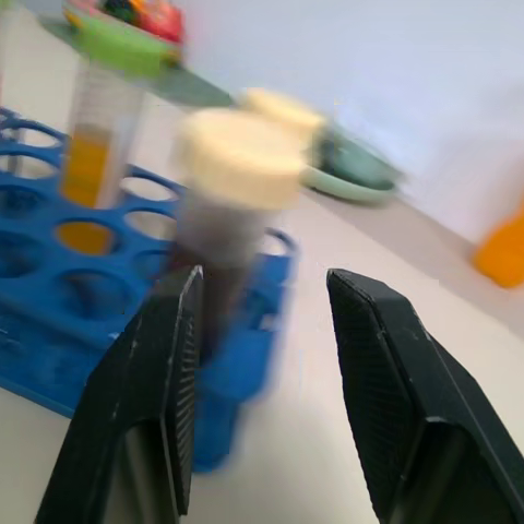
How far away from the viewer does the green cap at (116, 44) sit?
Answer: 15.7 cm
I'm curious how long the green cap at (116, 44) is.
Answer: 3.2 cm
